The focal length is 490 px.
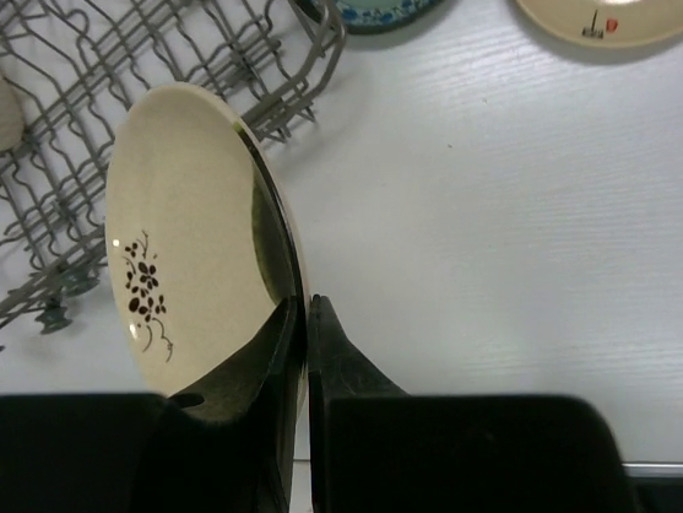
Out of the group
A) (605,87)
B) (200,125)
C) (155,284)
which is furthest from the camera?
(605,87)

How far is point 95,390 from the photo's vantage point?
0.47 m

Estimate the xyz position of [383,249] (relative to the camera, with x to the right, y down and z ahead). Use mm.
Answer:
(32, -5, 377)

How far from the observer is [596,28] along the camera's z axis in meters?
0.32

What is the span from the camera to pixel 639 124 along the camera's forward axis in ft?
1.05

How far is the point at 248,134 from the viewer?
5.69 inches

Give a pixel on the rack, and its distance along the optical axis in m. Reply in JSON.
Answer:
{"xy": [77, 84], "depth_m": 0.439}

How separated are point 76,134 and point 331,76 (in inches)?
10.01

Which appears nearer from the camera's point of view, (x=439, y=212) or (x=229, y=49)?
(x=439, y=212)

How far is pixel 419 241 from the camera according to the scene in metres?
0.37

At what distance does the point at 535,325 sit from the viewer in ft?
1.15

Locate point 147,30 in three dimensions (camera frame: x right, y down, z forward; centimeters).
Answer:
(-17.1, -20.0, 41.4)

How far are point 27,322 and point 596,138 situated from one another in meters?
0.54

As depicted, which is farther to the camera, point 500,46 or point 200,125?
point 500,46

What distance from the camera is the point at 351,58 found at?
0.37 metres

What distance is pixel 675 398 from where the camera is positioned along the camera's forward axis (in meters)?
0.33

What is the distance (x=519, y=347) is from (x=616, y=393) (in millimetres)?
69

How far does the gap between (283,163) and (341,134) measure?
5.3 cm
